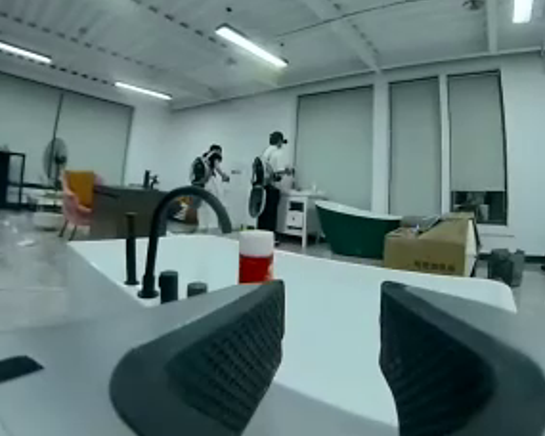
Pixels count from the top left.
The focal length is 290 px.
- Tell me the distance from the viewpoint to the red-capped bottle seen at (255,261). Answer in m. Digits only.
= 0.486
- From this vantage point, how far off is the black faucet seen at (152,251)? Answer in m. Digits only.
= 0.718
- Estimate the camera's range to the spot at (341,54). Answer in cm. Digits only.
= 377.4
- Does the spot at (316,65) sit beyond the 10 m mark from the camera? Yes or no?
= No
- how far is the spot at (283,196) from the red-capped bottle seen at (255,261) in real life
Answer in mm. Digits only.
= 4145
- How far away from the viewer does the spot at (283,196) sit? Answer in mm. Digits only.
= 4605
